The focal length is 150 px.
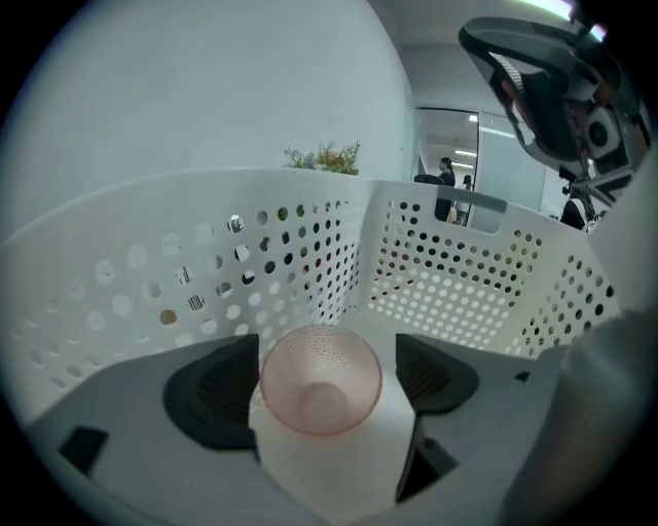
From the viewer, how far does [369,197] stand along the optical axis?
0.641 ft

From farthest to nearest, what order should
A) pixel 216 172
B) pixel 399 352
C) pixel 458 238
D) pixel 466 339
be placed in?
pixel 466 339, pixel 458 238, pixel 399 352, pixel 216 172

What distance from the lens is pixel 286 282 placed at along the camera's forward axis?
0.384 ft

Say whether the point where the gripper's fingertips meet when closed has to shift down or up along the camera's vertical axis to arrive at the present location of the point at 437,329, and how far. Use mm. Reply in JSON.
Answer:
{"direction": "down", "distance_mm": 50}

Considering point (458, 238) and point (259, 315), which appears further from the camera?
point (458, 238)

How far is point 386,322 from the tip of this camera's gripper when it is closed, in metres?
0.17

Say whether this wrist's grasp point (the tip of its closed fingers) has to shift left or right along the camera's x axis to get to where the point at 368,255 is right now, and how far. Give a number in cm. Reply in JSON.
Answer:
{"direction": "right", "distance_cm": 4.8}

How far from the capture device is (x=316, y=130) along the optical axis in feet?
1.31

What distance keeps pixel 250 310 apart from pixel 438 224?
208mm

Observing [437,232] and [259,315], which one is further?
[437,232]

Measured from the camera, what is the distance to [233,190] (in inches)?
2.68

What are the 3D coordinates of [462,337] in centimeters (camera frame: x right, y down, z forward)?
(19.8, 11.4, 17.7)

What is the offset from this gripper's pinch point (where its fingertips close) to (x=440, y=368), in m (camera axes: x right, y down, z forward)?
(0.045, -0.002, -0.053)

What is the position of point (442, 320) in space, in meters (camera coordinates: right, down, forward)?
(0.164, 0.085, 0.191)

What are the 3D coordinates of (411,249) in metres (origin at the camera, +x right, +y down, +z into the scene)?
(0.107, -0.017, 0.189)

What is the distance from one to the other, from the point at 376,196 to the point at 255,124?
32.2 centimetres

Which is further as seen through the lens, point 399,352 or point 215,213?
point 399,352

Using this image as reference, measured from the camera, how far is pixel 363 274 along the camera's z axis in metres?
0.24

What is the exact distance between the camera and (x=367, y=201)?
7.70 inches

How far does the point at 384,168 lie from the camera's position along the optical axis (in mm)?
975

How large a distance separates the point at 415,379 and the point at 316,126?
1.967 ft

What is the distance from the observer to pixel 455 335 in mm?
182

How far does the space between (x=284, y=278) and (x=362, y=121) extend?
860 mm

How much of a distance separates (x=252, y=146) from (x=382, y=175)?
0.97 metres

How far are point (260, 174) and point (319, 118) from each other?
516 millimetres

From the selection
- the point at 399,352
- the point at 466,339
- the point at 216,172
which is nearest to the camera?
the point at 216,172

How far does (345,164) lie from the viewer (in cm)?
39.0
